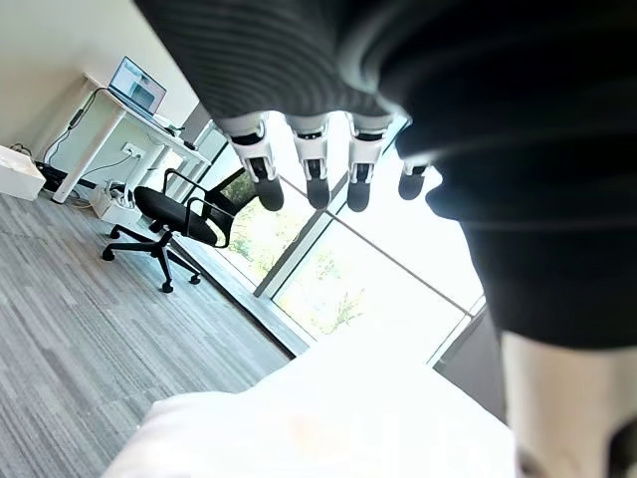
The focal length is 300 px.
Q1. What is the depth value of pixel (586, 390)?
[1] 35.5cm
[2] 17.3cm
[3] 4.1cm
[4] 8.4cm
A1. 4

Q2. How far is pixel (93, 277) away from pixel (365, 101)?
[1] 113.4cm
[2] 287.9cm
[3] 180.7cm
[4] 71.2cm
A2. 3

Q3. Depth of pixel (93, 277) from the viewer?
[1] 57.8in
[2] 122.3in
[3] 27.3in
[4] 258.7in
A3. 1

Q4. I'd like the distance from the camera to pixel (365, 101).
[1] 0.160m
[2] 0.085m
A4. 2

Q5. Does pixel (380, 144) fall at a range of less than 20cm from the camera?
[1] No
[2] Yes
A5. 2

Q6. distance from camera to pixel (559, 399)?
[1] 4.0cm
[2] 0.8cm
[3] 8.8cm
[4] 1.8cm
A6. 3

